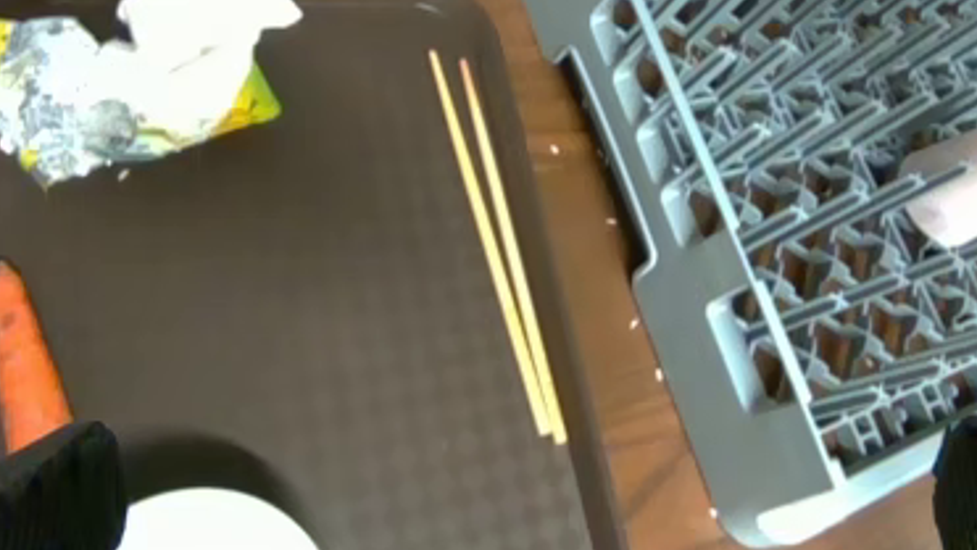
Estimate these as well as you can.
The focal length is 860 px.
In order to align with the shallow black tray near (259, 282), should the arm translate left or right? Left
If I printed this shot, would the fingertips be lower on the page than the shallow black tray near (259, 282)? Yes
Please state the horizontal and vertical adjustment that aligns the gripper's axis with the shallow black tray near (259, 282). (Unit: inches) Left 5.6 inches, down 7.1 inches
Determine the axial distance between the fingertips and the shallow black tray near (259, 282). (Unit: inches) About 11.8 inches
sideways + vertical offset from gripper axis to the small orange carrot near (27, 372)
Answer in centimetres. Left 21.9 centimetres, down 17.2 centimetres
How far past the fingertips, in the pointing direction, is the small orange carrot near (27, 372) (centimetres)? About 21.9 centimetres
